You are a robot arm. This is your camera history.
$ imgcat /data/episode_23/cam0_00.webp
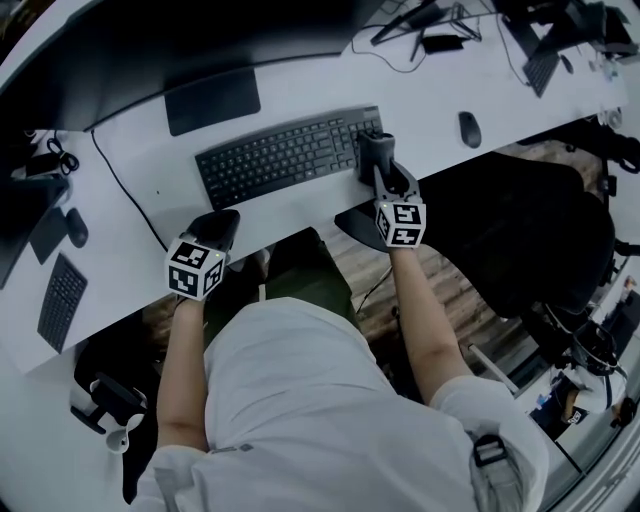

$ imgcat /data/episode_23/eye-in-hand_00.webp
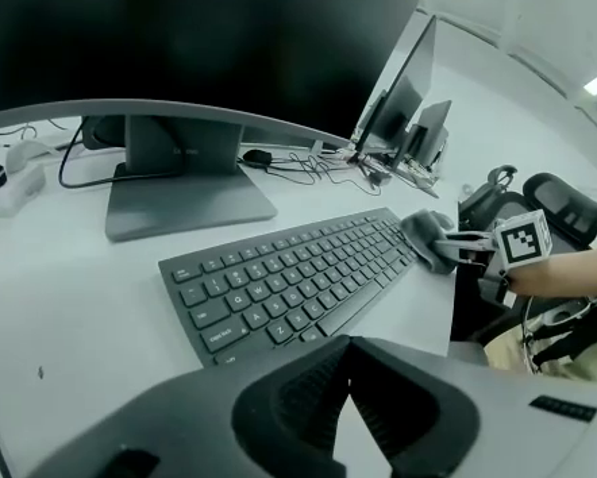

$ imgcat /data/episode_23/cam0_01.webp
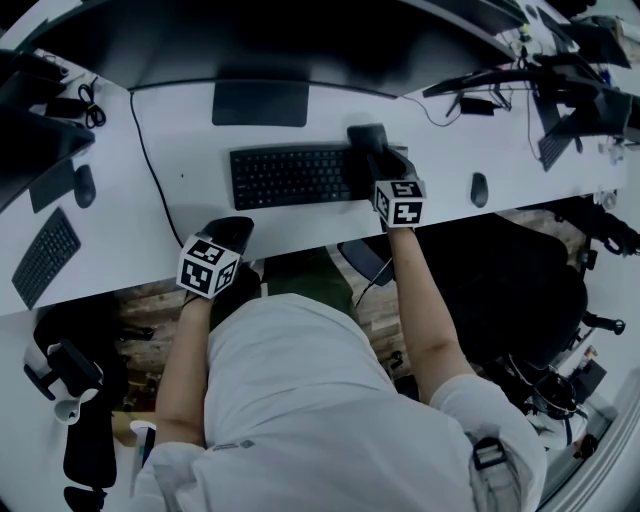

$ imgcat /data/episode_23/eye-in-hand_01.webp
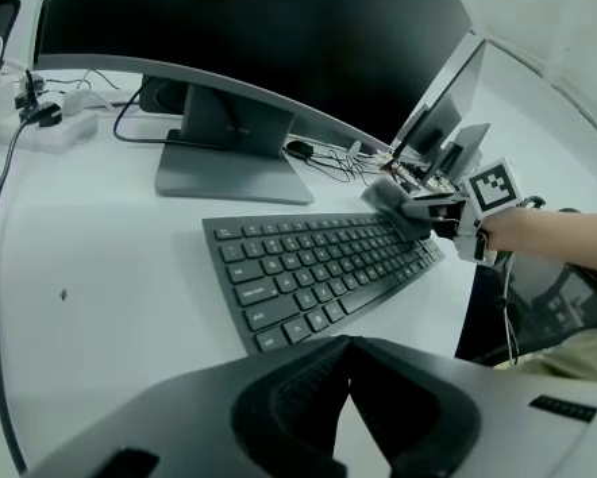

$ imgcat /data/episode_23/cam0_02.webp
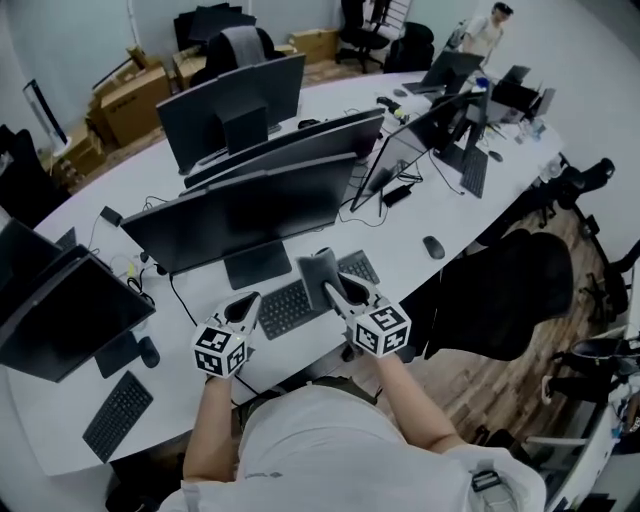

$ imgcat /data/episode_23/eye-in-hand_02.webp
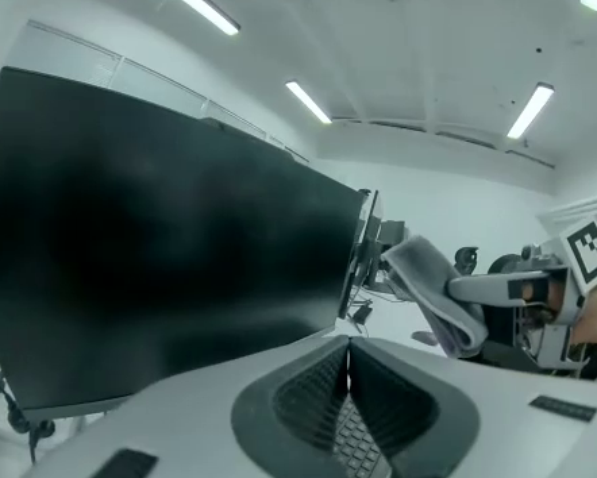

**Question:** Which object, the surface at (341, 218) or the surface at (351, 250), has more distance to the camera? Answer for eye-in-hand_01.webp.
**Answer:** The surface at (341, 218)

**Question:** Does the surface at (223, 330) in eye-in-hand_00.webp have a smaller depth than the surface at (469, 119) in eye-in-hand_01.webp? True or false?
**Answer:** True

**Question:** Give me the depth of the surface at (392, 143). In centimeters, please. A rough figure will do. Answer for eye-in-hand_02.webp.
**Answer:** Approximately 367 cm

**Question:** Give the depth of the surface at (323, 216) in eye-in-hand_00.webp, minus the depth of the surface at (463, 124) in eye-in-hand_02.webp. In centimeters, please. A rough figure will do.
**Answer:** -226 cm

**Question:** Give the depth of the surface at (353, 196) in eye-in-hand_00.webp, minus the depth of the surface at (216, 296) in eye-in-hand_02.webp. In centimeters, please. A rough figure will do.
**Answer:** 24 cm

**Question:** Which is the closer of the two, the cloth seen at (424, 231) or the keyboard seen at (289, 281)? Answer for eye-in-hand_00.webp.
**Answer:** The keyboard

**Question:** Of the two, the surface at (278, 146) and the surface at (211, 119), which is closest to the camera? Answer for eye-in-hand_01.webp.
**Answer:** The surface at (211, 119)

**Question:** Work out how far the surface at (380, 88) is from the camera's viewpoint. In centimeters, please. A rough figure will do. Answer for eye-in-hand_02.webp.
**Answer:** Approximately 286 cm

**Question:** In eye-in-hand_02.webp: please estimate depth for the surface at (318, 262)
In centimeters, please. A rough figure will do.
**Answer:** Approximately 36 cm

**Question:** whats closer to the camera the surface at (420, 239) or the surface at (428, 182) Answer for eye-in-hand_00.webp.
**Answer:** The surface at (420, 239)

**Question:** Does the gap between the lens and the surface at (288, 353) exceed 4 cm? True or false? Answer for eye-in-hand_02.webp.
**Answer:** True

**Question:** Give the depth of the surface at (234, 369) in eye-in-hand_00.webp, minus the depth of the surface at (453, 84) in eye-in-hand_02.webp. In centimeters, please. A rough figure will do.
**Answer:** -193 cm

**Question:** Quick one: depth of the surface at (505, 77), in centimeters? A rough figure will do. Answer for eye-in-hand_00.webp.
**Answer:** Approximately 166 cm

